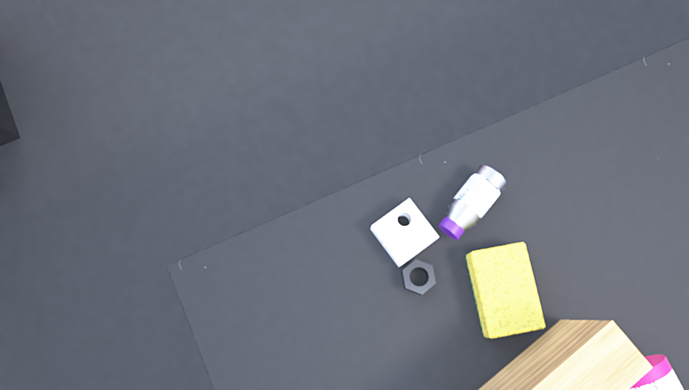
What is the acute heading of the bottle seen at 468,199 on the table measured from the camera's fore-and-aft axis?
about 40 degrees
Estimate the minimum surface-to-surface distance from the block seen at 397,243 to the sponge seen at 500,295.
about 43 millimetres
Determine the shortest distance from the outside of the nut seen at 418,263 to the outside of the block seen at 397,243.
about 5 millimetres
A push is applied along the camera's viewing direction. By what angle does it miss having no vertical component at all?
about 78 degrees
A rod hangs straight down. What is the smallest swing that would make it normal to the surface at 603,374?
about 0 degrees
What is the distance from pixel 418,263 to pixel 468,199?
about 101 millimetres
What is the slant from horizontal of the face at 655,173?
about 0 degrees
